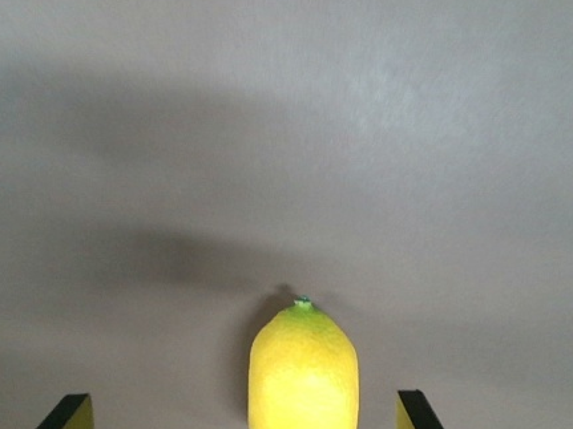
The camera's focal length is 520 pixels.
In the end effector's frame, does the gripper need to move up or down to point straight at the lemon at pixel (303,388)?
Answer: down
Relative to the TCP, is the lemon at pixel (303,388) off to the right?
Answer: yes
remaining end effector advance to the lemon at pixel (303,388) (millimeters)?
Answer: 69
